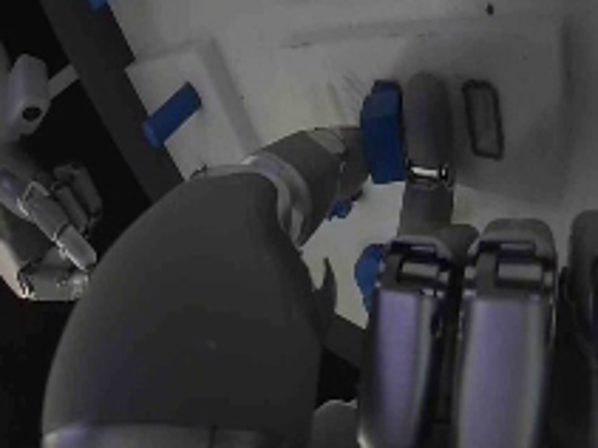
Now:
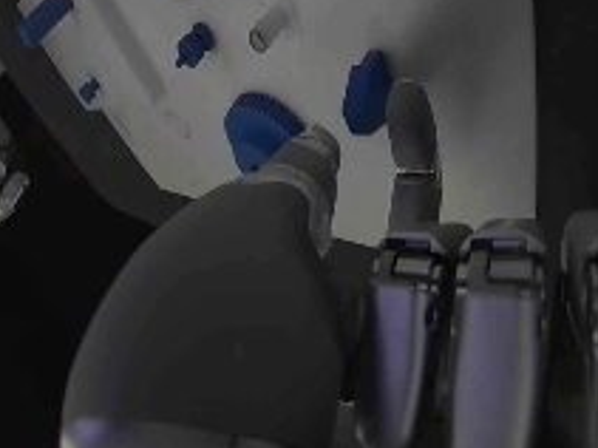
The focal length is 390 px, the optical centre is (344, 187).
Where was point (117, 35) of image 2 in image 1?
[248, 149]
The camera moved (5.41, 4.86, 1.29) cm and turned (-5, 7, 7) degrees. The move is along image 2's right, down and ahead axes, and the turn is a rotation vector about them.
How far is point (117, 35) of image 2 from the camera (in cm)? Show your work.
Same point in image 1: (248, 149)
Lens distortion: too large to triangulate
Depth by eye ≈ 22.4 cm
